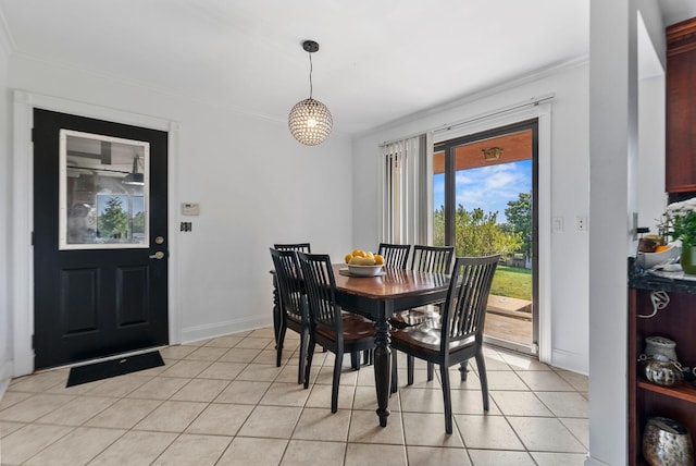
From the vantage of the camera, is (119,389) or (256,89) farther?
(256,89)

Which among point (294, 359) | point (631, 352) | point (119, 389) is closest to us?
point (631, 352)

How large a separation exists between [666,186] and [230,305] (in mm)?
3807

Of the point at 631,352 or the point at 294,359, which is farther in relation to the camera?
the point at 294,359

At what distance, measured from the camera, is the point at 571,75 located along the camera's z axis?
8.21ft

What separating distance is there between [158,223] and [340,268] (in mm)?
1835

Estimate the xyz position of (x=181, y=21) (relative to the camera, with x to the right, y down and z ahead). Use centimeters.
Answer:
(-108, -137, 202)

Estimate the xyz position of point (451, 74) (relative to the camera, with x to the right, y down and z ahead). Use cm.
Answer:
(90, -137, 272)

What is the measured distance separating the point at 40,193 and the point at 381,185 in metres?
3.33

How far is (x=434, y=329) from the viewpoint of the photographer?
2070mm

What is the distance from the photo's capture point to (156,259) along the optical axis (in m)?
3.04

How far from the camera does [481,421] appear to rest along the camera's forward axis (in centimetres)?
184

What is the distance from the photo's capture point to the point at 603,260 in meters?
1.36

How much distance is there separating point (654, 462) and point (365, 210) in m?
3.53

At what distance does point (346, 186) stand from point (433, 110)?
1595 mm

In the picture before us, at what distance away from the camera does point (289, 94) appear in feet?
10.3

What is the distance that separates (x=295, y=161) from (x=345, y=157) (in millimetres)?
840

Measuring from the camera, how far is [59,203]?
2.58 m

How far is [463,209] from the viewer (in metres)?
3.48

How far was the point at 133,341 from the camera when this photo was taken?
2918 mm

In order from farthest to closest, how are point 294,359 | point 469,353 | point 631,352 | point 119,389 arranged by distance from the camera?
1. point 294,359
2. point 119,389
3. point 469,353
4. point 631,352

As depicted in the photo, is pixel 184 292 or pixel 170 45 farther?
pixel 184 292

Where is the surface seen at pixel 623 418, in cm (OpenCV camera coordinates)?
(114, 77, 129)
